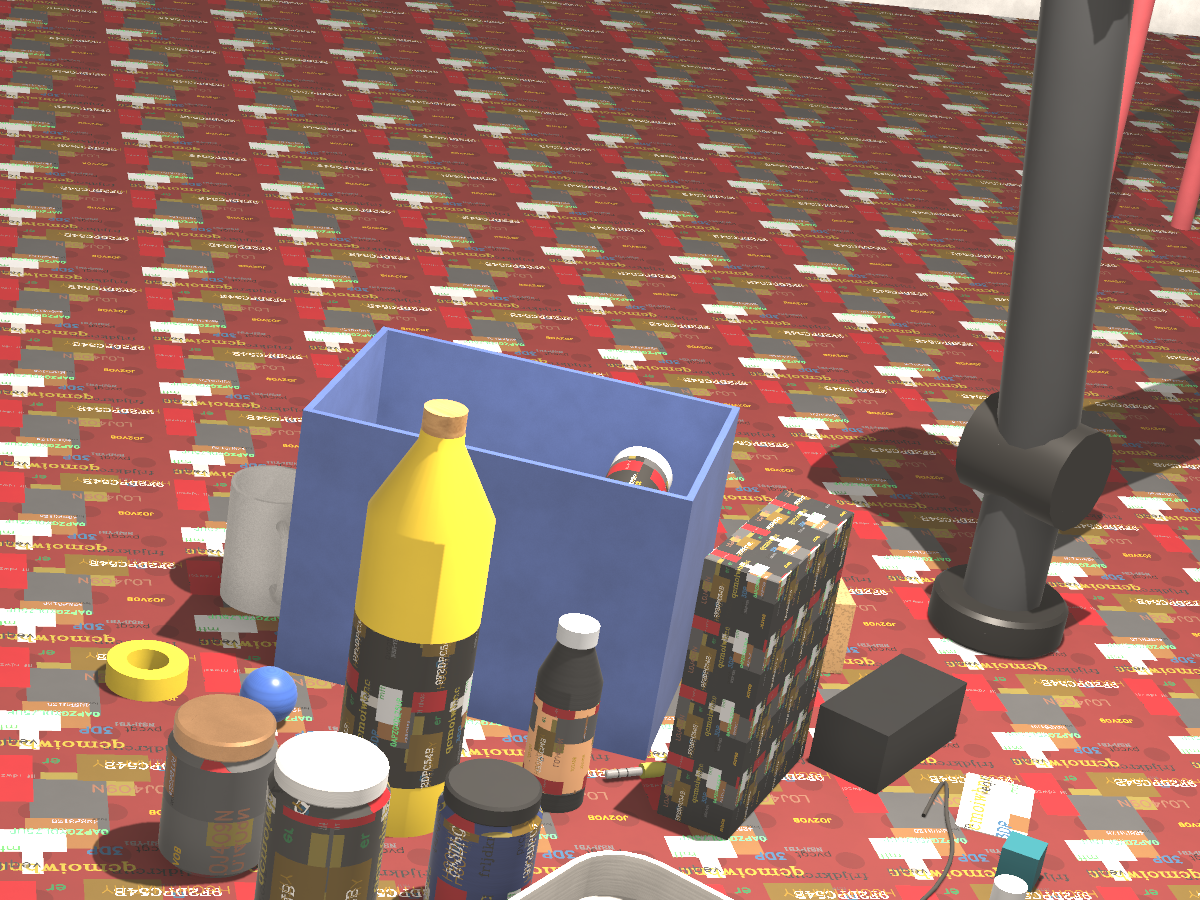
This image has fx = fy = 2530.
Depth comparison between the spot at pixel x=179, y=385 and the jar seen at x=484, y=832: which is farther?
the spot at pixel x=179, y=385
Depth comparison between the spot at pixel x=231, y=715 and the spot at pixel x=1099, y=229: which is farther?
the spot at pixel x=1099, y=229
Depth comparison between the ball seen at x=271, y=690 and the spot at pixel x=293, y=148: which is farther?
the spot at pixel x=293, y=148
